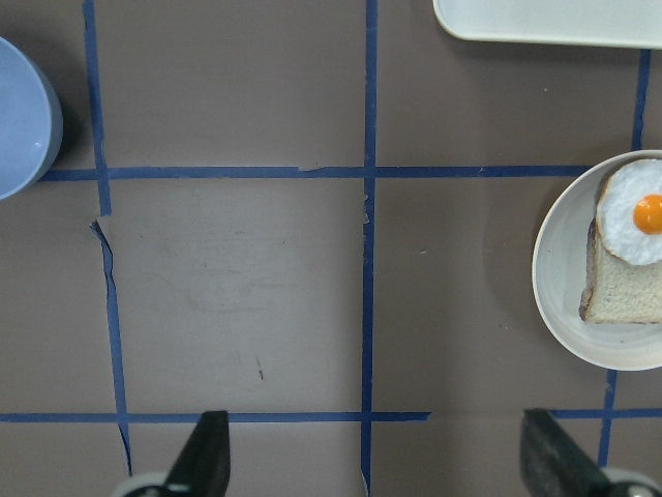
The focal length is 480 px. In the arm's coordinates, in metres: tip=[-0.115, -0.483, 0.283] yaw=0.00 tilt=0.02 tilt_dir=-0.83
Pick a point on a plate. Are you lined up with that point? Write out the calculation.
Plate: at (631, 347)
Where the gripper would land: (345, 271)
Error right in the picture ≈ 0.271 m
Error up in the picture ≈ -0.078 m
Picture right, in the arm's axes = (cos(yaw), sin(yaw)) = (cos(0.00), sin(0.00)) = (1.000, 0.000)
Picture up, in the arm's axes = (-sin(yaw), cos(yaw)) = (0.000, 1.000)
Move = error right · picture right + error up · picture up = 0.271 · (1.000, 0.000) + (-0.078) · (0.000, 1.000) = (0.271, -0.078) m
New position = tip + move = (-0.115, -0.483) + (0.271, -0.078) = (0.156, -0.561) m
Length of the move = √(0.271² + (-0.078)²) = 0.282 m
Lined up (within 0.02 m)? 0.282 ≥ 0.02, so no
